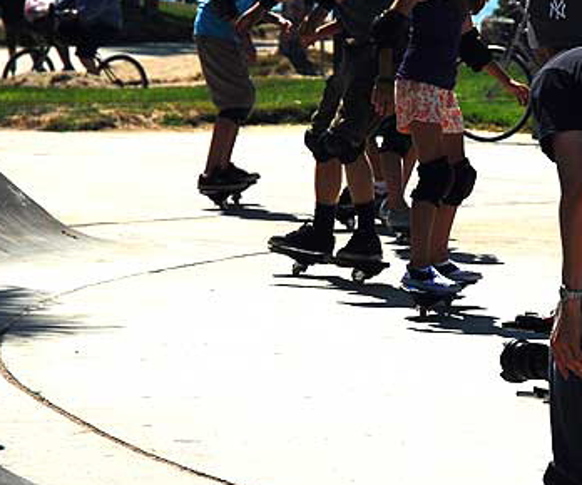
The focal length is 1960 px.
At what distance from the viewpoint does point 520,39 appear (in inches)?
670

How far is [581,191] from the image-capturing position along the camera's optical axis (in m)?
4.94

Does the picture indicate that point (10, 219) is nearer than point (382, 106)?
No

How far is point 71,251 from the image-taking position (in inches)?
417

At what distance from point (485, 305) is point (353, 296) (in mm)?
670

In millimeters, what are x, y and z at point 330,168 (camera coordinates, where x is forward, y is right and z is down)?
(9664, 194, -368)

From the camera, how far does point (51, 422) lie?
255 inches

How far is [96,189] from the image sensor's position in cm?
1355

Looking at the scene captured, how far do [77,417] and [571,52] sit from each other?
2.32m

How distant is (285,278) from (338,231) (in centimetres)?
172

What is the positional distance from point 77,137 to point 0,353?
10.0 metres

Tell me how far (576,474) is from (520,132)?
13.6m

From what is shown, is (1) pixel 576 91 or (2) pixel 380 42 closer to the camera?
(1) pixel 576 91

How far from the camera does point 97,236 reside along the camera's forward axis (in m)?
11.3

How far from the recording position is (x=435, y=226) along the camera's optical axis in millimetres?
8638

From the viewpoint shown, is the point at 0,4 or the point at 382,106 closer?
the point at 382,106

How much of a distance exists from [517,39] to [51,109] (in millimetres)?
5032

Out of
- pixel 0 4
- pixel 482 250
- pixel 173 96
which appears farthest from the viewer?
pixel 0 4

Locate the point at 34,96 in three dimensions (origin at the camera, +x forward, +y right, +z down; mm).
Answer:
(21996, -2883, -1644)

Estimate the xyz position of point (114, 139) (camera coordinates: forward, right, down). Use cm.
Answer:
(1736, -156, -91)

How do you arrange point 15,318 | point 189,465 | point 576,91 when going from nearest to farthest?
1. point 576,91
2. point 189,465
3. point 15,318

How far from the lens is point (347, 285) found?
9652 mm

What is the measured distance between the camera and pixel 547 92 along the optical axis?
503 cm
